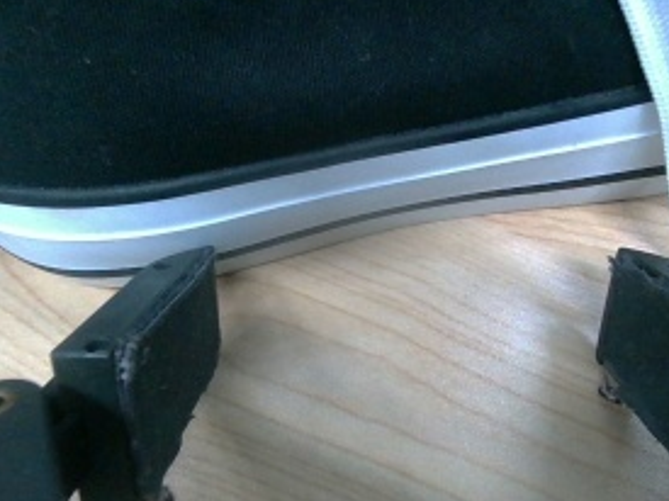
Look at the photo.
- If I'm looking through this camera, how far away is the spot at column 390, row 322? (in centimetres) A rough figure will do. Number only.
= 11
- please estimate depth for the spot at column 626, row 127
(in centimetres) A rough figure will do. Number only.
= 9
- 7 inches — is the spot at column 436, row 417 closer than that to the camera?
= Yes
